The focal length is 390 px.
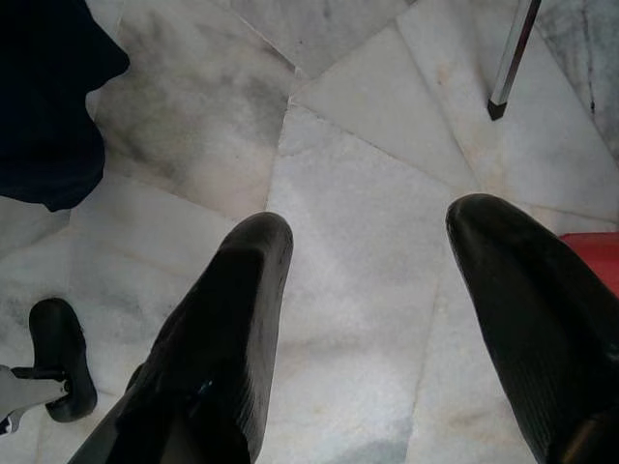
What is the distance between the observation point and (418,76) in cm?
67.7

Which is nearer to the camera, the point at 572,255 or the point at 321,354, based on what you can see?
the point at 572,255

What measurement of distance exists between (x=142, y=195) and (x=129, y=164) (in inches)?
2.15

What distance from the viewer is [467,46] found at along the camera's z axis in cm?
68.9

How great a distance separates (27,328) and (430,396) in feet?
2.14

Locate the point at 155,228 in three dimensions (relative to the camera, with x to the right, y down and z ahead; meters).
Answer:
(-0.245, 0.001, 0.624)

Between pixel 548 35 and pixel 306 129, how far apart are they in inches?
18.97

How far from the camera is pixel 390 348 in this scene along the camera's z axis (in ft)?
2.14

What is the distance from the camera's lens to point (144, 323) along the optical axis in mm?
614

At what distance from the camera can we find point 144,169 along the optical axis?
0.63 m

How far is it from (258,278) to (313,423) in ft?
2.12

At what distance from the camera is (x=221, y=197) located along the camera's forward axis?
2.086 ft

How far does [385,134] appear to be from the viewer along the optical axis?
2.185 feet

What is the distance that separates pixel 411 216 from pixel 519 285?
61.0 centimetres

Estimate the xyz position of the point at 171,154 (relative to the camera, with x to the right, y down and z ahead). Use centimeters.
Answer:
(-22.2, -12.0, 63.3)

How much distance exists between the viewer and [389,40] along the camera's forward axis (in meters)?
0.68

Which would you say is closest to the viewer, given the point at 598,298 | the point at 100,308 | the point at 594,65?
the point at 598,298

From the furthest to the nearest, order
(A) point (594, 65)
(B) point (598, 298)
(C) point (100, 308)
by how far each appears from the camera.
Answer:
(A) point (594, 65) → (C) point (100, 308) → (B) point (598, 298)

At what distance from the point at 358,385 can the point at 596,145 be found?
0.60 metres

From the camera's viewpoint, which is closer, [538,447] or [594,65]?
[538,447]

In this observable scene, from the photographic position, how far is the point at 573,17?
0.71m

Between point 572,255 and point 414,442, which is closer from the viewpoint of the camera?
point 572,255

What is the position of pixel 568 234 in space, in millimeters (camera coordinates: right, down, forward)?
(460, 11, 691)
